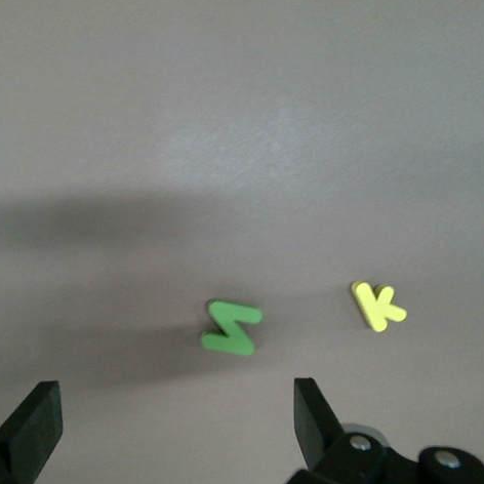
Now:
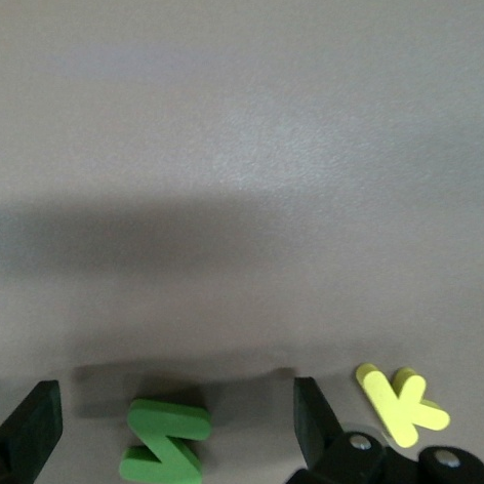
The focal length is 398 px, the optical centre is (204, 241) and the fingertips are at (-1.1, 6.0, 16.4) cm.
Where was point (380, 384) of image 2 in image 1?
[366, 291]
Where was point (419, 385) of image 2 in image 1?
[390, 292]
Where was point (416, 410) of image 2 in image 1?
[387, 309]
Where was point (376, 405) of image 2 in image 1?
[362, 305]
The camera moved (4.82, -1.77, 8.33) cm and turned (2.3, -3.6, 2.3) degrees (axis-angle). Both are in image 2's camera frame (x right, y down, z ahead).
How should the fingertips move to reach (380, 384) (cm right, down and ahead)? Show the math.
In image 1: (366, 291)
Lens distortion: small
With the camera's turn undone = (366, 291) rotated by (-2.3, 3.6, -2.3) degrees = (399, 302)
Shift in y = 302 - 384 = -82 px
Pixels from centre = 302 - 241 = 61 px
Depth = (focal length · move down - pixels from centre · move ahead) / shift = (398 · (-1.77) - 61 · 8.33) / (-82) = (-704.46 - 508.13) / (-82) = -1212.59 / (-82) = 14.8 cm
Right of the camera = (x - centre x) · depth / focal length = (380 - 204) · 14.8 / 398 = 6.5 cm
Down from the camera = (y - centre y) · depth / focal length = (384 - 241) · 14.8 / 398 = 5.3 cm
Offset = (right, down, depth) - fingertips = (6.5, 5.3, 14.8) - (-1.1, 6.0, 16.4) = (7.6, -0.7, -1.6) cm
Between the fingers? no
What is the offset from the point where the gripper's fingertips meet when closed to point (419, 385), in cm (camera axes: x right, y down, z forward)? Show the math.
In image 1: (390, 292)
Lens distortion: small
With the camera's turn undone = (390, 292) rotated by (-2.3, 3.6, -2.3) degrees = (425, 302)
Shift in y = 302 - 385 = -83 px
Pixels from centre = 302 - 241 = 61 px
Depth = (focal length · move down - pixels from centre · move ahead) / shift = (398 · (-1.77) - 61 · 8.33) / (-83) = (-704.46 - 508.13) / (-83) = -1212.59 / (-83) = 14.6 cm
Right of the camera = (x - centre x) · depth / focal length = (419 - 204) · 14.6 / 398 = 7.9 cm
Down from the camera = (y - centre y) · depth / focal length = (385 - 241) · 14.6 / 398 = 5.3 cm
Offset = (right, down, depth) - fingertips = (7.9, 5.3, 14.6) - (-1.1, 6.0, 16.4) = (9.0, -0.7, -1.8) cm
Between the fingers? no
